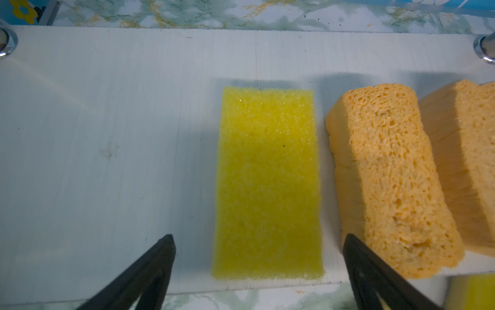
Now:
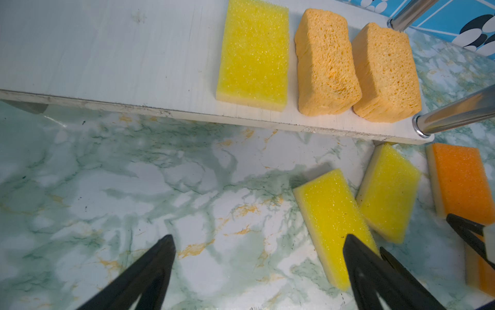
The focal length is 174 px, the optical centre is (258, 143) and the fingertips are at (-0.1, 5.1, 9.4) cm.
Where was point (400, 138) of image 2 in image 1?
out of view
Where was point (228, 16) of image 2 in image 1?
[221, 134]
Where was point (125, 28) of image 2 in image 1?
[94, 169]
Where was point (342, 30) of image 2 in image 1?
[409, 115]
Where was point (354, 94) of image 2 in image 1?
[449, 251]
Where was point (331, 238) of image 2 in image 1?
out of view
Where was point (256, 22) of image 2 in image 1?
[263, 132]
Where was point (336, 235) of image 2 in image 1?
out of view
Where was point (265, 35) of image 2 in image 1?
[279, 150]
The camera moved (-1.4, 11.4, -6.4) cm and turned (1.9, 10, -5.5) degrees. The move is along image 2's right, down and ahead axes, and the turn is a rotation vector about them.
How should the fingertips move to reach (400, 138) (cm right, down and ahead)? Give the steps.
In image 1: out of view, so can't triangulate
Estimated depth ~ 22.4 cm
Right of the camera = (x - centre x) * depth / focal length = (400 - 258) * 22.4 / 174 = 18.3 cm
Down from the camera = (y - centre y) * depth / focal length = (138 - 143) * 22.4 / 174 = -0.6 cm
Offset = (right, down, depth) - fingertips = (18.3, -0.6, 22.4) - (-0.1, 5.1, 9.4) = (18.4, -5.7, 13.0) cm
Between the fingers? no
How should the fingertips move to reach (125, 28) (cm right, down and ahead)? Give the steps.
In image 1: (94, 169)
Lens distortion: small
Without the rotation = (94, 169) rotated by (-1.9, -10, 5.5) degrees = (21, 160)
Shift in y = 160 - 28 = 132 px
Pixels from centre = 160 - 143 = 17 px
Depth = (focal length * move down - pixels from centre * move ahead) / shift = (174 * 11.4 - 17 * (-6.4)) / 132 = (1983.6 - (-108.8)) / 132 = 2092.4 / 132 = 15.9 cm
Right of the camera ~ -12.3 cm
Down from the camera ~ -9.9 cm
Offset = (right, down, depth) - fingertips = (-12.3, -9.9, 15.9) - (-0.1, 5.1, 9.4) = (-12.2, -15.0, 6.5) cm
Between the fingers? no
